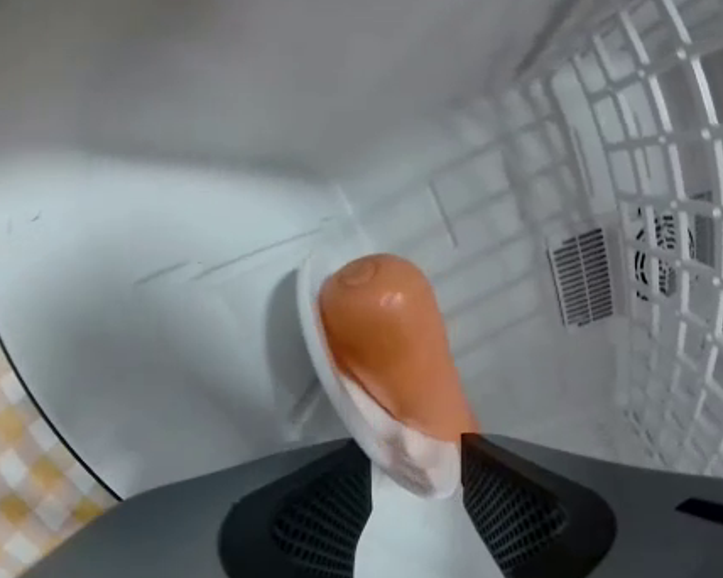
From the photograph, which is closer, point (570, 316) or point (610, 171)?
point (610, 171)

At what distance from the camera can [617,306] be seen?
155 millimetres

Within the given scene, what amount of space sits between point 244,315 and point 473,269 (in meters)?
0.16

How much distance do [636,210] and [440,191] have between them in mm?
156

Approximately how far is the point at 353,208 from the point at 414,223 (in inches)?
1.91

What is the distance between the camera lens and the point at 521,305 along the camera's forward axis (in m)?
0.19

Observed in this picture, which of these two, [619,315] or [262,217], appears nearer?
[262,217]

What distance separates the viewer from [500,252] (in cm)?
17.6

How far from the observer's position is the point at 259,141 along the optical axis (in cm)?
10.9

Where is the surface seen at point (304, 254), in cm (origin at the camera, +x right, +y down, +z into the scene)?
(-3.2, -2.0, 14.8)

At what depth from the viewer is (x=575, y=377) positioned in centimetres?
19.2

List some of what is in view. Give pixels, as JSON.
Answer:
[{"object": "white wire shelf", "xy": [715, 185]}, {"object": "white plate", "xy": [323, 381]}]

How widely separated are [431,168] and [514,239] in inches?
3.22

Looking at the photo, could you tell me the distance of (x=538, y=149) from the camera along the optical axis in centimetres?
14.1

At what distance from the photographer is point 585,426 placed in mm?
184

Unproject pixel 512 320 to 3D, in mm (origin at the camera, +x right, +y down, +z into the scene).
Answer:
(129, 26, 193)

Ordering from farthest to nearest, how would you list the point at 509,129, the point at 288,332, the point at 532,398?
the point at 532,398
the point at 509,129
the point at 288,332

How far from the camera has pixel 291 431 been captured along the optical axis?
3.86 inches
